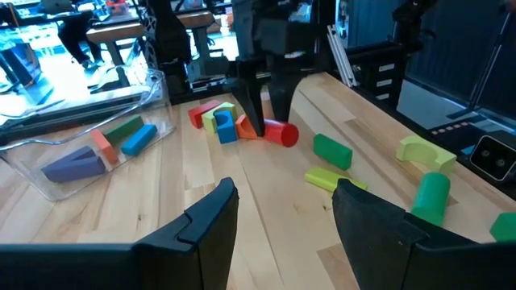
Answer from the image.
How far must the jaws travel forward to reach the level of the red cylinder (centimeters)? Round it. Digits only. 21
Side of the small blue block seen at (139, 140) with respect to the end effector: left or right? left
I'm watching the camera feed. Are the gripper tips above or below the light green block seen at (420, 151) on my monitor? below
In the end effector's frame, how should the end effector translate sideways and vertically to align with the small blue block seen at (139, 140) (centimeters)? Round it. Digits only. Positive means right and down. (-22, 9)
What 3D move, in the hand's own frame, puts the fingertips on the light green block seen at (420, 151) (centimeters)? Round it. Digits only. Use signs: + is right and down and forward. (20, 7, 23)
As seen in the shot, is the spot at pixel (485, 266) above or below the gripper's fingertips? below
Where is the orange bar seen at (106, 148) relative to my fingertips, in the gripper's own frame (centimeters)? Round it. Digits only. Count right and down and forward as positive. (-26, 9, 29)
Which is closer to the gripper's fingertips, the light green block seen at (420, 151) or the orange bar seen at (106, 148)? light green block
